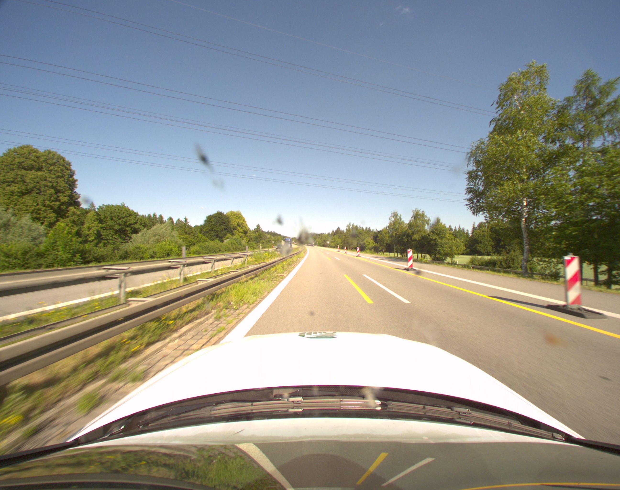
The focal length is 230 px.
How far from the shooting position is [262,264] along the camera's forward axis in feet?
37.8

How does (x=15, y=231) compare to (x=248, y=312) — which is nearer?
(x=248, y=312)

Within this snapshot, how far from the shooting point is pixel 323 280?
10.3 m

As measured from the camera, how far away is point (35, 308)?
14.8ft

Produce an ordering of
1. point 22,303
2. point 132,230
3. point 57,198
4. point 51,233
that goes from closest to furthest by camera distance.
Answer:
point 22,303
point 51,233
point 57,198
point 132,230

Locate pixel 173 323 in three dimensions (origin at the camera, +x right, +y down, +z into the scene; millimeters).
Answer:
(-2298, 1282, 3794)

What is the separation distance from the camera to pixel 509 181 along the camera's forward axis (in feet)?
41.7

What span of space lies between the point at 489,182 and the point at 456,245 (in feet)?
151

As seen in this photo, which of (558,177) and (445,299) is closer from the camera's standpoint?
(445,299)

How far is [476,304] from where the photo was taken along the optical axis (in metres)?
5.72

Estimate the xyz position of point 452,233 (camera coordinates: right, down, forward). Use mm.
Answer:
(34036, -2409, 57175)

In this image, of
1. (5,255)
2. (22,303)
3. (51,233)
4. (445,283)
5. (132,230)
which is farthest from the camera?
(132,230)

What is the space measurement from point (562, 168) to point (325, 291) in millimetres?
15302

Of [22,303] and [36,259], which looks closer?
[22,303]

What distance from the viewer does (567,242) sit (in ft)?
39.3

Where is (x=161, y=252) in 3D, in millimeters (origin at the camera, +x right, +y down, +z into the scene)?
(-17224, 929, 26059)

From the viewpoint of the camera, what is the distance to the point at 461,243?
178 ft

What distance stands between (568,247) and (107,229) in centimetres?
10187

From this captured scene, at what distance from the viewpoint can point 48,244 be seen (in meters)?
17.9

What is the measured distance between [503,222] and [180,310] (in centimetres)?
1647

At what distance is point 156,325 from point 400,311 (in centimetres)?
473

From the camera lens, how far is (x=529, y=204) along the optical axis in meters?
15.2

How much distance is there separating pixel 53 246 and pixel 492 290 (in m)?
24.9
